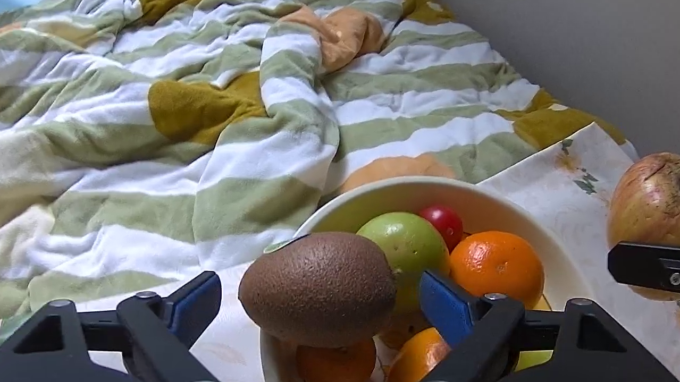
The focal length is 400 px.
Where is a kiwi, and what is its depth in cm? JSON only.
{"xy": [327, 292], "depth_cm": 14.0}
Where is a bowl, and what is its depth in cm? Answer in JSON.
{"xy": [480, 208], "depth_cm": 23.4}
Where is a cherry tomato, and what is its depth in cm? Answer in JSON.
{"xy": [445, 215], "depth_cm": 21.7}
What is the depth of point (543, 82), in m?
0.877
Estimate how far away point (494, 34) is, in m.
0.978
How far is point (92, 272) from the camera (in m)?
0.364
